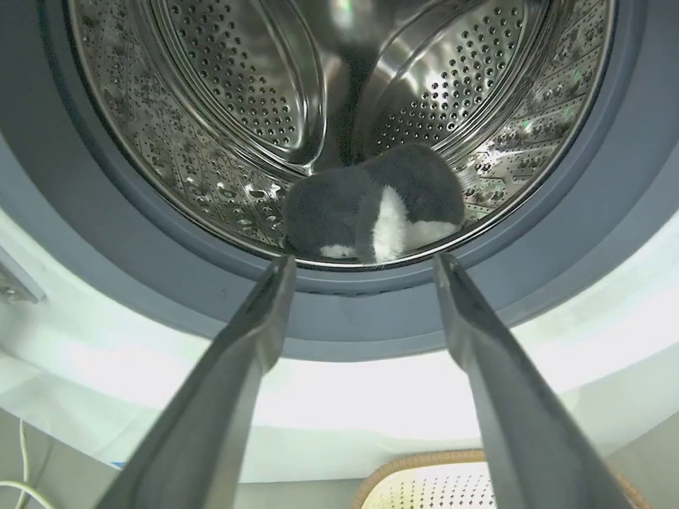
Estimate the camera's range to the gasket near (15, 176).
1. 6.4 inches
2. 23.0 inches
3. 15.1 inches
4. 9.8 inches
1. 6.4 inches
Estimate the camera's range to pixel (47, 184).
1. 6.9 inches
2. 9.7 inches
1. 6.9 inches
Estimate the camera's range to pixel (227, 45).
1. 27.5 inches
2. 17.8 inches
2. 17.8 inches
Estimate the camera's range to pixel (385, 141).
1. 21.4 inches
2. 35.2 inches
1. 21.4 inches
Estimate the camera's range to pixel (518, 56).
1. 30.5 inches
2. 91.1 inches
3. 17.7 inches
4. 52.7 inches
3. 17.7 inches
Estimate the camera's range to pixel (482, 482).
1. 63.6 inches
2. 14.4 inches
3. 133.5 inches
4. 30.3 inches
2. 14.4 inches
